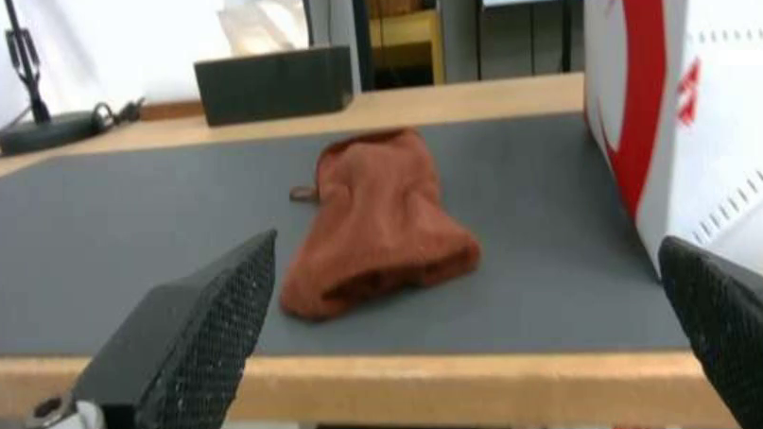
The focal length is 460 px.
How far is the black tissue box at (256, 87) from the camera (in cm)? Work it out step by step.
Actual size ~ 24.8 cm
Edge pixels: (200, 94), (351, 76)
Size in the image = sqrt((351 - 200)**2 + (94 - 76)**2) = 152 px
Distance from the camera = focal length * actual size / size in the image = 460 * 24.8 / 152 = 75.1 cm
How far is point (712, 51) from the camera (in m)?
0.22
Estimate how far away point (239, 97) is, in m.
0.76
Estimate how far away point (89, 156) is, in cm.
69.2
